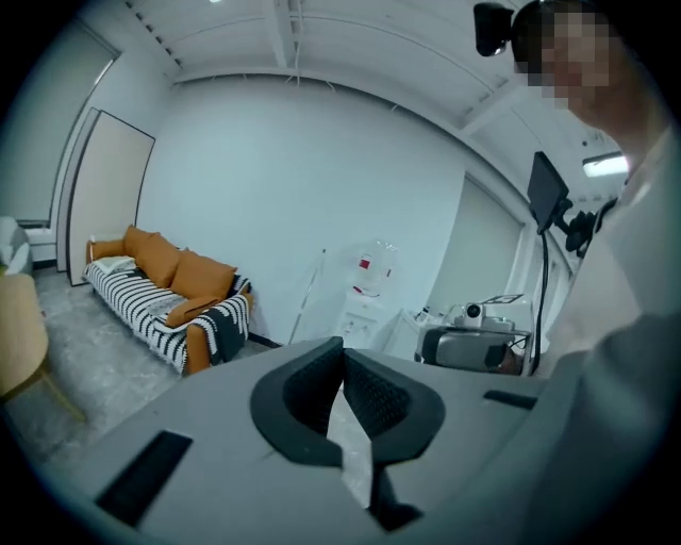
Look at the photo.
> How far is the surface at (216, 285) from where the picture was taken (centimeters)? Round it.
The camera is 102 centimeters from the surface at (216, 285).
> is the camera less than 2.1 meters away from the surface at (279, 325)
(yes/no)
yes
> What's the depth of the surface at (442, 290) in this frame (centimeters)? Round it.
Depth: 160 centimeters.
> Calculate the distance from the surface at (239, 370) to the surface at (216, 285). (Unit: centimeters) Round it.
Best guess: 130 centimeters.
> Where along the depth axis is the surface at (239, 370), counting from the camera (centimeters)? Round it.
6 centimeters, roughly.
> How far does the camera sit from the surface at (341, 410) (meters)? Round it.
Approximately 1.02 meters.
